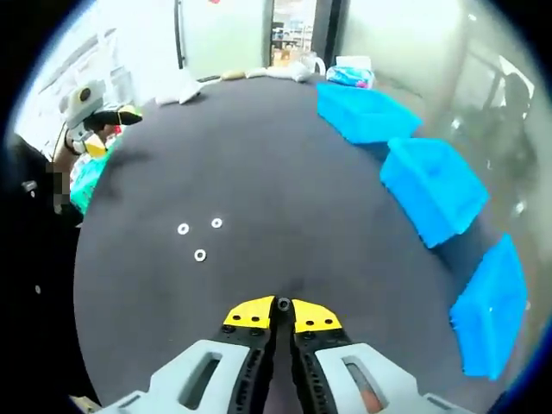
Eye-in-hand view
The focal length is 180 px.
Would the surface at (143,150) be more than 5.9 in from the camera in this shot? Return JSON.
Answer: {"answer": true}
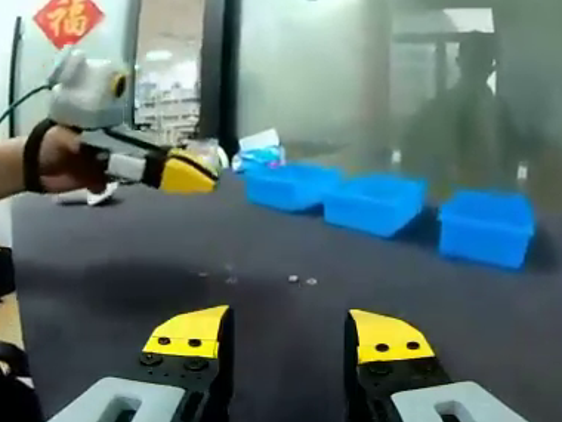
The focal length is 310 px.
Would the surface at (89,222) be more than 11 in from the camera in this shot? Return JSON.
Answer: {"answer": true}
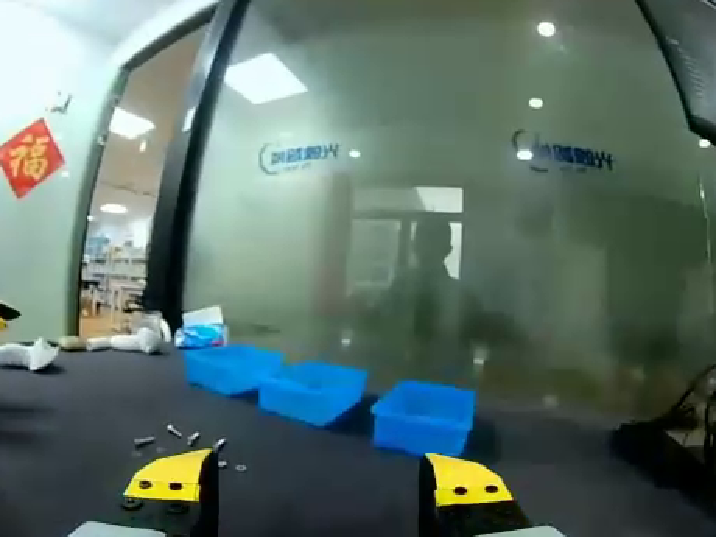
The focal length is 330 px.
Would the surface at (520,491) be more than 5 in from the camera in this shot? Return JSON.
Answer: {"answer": true}
